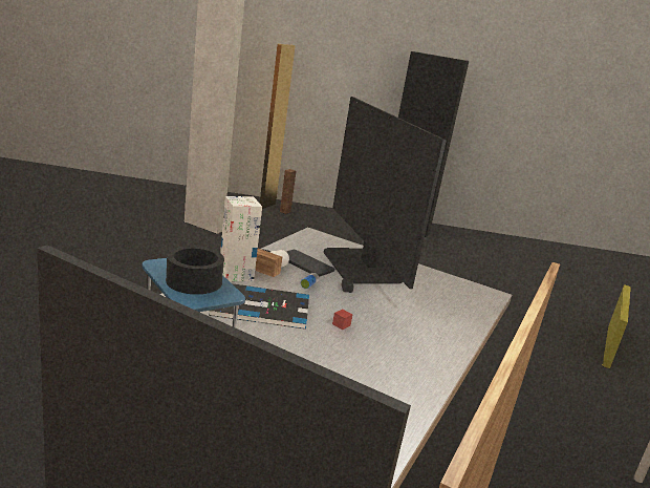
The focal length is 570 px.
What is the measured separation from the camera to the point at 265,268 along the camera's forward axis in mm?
1435

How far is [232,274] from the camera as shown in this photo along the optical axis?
1367 mm

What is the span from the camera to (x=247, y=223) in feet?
4.366

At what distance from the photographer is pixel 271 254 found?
1.444 metres

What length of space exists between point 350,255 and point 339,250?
0.043 metres

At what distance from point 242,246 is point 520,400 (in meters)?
1.440

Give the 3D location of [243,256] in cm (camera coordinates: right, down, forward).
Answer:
(-19.4, 3.0, 136.1)

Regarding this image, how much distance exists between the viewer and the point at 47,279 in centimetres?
96.6

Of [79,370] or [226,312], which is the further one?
[226,312]

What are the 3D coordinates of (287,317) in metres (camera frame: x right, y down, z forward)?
(-0.080, 0.158, 1.228)

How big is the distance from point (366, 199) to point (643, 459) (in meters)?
1.281

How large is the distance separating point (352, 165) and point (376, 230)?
0.258 m

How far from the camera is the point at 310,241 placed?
170.1 cm

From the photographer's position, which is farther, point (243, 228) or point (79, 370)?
point (243, 228)

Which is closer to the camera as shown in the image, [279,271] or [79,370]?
[79,370]

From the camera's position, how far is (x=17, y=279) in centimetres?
252.4

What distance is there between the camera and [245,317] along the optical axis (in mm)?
1211

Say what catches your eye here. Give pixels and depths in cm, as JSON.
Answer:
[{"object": "book", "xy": [268, 306], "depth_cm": 125.9}, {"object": "cube", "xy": [342, 319], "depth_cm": 123.3}, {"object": "monitor", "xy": [384, 194], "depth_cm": 144.7}, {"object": "phone", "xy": [308, 263], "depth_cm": 152.4}]
